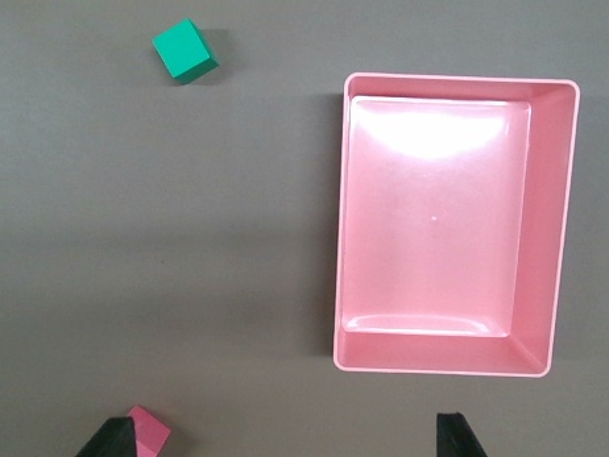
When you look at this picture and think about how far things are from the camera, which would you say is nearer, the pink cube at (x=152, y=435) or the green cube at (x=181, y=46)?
the green cube
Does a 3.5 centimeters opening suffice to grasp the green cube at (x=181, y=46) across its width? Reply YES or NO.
NO
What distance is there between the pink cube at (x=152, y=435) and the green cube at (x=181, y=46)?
~48.5 centimeters
